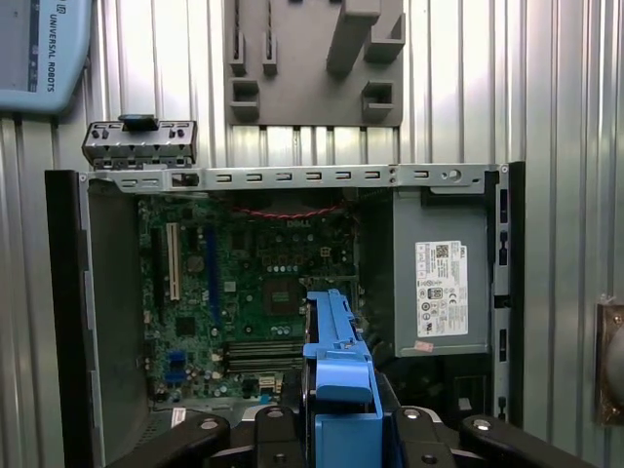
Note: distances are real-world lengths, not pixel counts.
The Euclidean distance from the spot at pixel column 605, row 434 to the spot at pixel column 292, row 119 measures 57.4 cm.
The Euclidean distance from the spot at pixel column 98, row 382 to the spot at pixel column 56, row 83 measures 31.5 cm.
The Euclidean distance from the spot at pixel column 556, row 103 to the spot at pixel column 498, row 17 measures 12.8 cm.
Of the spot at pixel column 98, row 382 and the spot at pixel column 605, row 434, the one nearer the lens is the spot at pixel column 98, row 382.
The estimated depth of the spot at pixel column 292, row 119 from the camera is 44.9 cm.
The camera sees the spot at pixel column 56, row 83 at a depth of 40.2 cm.
